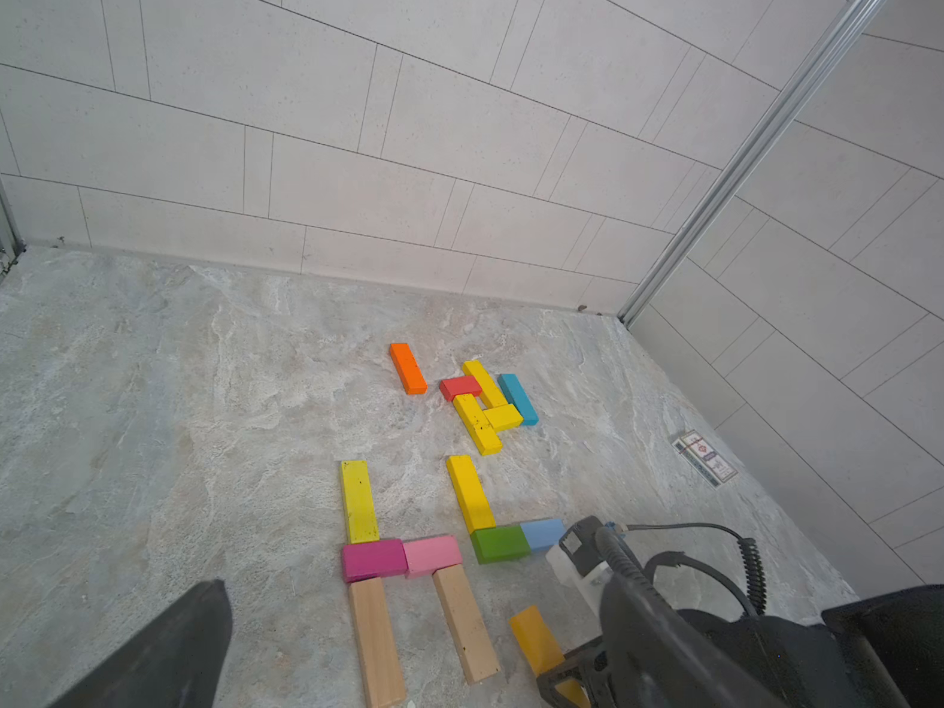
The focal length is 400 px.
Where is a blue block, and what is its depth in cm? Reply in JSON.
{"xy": [512, 387], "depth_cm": 61.7}
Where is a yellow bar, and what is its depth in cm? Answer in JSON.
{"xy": [356, 474], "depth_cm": 43.1}
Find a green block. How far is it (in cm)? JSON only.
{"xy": [500, 544], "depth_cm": 42.8}
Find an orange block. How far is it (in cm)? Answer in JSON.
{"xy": [400, 350], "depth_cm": 59.6}
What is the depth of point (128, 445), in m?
0.387
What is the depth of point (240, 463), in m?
0.409
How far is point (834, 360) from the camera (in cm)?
64.6
